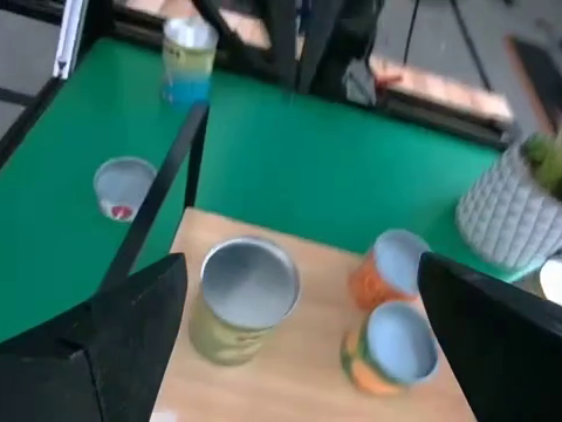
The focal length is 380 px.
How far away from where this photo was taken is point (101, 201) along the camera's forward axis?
38.5 cm

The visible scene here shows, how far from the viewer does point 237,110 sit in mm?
549

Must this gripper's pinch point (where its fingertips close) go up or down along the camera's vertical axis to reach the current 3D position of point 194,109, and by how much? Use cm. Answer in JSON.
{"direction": "up", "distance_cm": 9.0}

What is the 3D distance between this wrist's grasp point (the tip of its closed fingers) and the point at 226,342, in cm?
17.9

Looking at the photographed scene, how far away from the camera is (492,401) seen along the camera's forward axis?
0.08m

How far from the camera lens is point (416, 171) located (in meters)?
0.58

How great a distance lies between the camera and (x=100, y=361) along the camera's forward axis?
2.43 inches

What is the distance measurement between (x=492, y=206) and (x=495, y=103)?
0.38 m

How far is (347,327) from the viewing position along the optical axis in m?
0.36

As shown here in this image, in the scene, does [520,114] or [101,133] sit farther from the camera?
[520,114]

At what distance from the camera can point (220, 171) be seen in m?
0.48

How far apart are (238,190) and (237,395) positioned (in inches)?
9.47

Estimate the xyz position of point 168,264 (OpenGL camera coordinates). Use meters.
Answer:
(-0.028, -0.013, -0.095)

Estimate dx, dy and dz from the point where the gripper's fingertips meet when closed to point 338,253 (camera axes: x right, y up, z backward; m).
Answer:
(0.051, -0.027, -0.292)

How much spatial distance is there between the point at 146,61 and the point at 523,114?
264.8 centimetres

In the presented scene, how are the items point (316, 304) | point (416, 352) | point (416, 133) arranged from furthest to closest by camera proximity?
point (416, 133) > point (316, 304) > point (416, 352)

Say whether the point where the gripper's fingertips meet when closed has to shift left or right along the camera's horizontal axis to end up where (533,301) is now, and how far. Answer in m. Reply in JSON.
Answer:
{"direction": "right", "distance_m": 0.041}

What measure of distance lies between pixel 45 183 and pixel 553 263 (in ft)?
1.66

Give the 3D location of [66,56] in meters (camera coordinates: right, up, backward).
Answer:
(-0.286, 0.205, -0.497)

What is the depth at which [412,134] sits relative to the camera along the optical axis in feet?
2.07

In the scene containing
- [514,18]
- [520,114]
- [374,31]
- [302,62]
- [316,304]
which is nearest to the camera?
[302,62]

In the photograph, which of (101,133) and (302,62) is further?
(101,133)

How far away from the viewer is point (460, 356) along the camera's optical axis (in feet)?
0.29

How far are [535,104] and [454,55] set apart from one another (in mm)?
643

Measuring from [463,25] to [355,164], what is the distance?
3.22 metres

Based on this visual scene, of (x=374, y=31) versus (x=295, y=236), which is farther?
(x=374, y=31)

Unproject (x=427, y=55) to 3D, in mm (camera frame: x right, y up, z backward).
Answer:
(1013, 1071, -2613)
